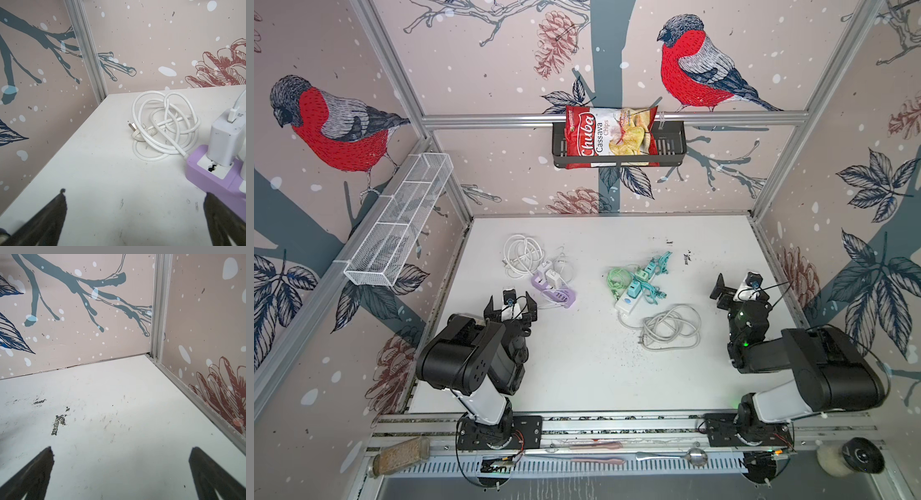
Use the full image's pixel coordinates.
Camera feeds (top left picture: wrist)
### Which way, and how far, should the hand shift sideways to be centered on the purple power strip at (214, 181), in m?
Right by 0.097 meters.

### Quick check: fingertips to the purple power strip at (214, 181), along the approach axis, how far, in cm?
5.4 centimeters.

